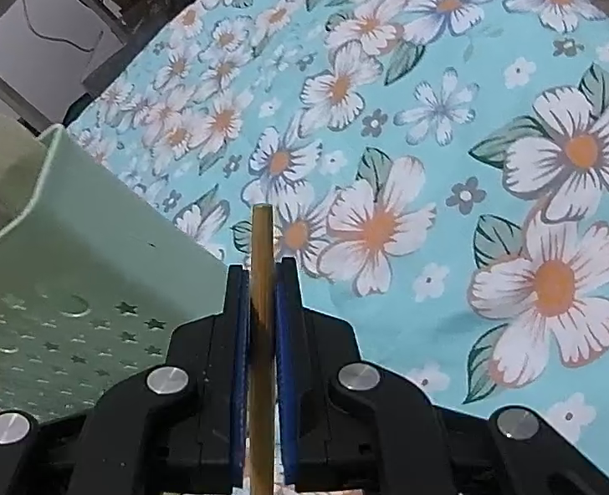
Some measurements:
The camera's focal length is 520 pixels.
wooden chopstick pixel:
x=261, y=439
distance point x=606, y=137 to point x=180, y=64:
44.1 cm
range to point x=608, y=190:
18.5 cm
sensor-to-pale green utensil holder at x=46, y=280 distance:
18.3 cm
